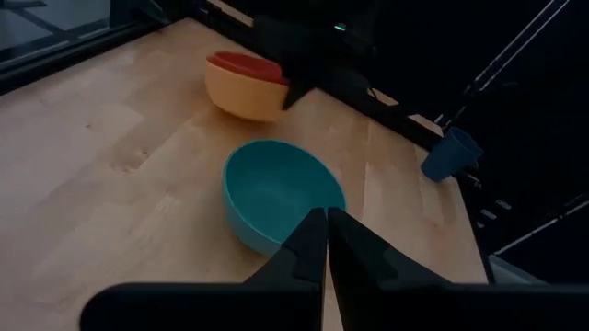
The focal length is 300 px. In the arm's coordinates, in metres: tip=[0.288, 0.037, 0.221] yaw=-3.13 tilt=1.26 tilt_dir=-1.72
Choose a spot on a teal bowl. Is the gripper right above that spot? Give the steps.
Teal bowl: at (279, 183)
Spot straight below the gripper: below the picture
Gap right in the picture: about 0.050 m
Gap up in the picture: about 0.214 m
Picture right, in the arm's axes = (cos(yaw), sin(yaw)) = (cos(-3.13), sin(-3.13)) = (-1.000, -0.012)
Picture up, in the arm's axes = (-sin(yaw), cos(yaw)) = (0.012, -1.000)
Move = gap right * picture right + gap up * picture up = 0.050 * (-1.000, -0.012) + 0.214 * (0.012, -1.000) = (-0.047, -0.215) m
Target = tip + move = (0.288, 0.037) + (-0.047, -0.215) = (0.241, -0.178) m
Length of the move = sqrt((-0.047)^2 + (-0.215)^2) = 0.220 m
Lined up (within 0.02 m)? 0.220 >= 0.02, so no
